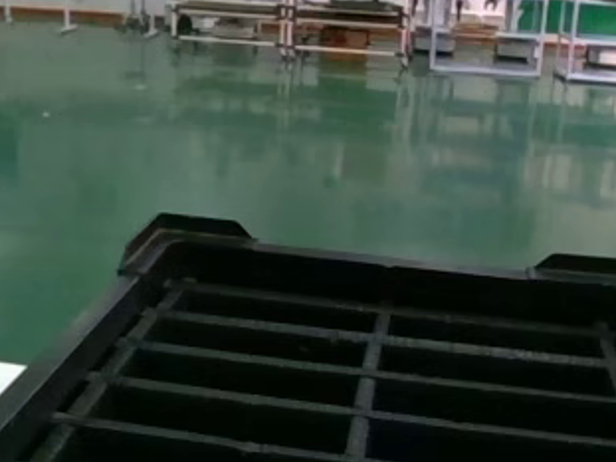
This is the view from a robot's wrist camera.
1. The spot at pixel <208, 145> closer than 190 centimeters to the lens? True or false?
false
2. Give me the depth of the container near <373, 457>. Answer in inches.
15.9 inches, roughly.
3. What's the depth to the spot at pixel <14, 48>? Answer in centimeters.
563.8 centimeters.
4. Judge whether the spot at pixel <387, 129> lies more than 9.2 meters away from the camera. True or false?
false
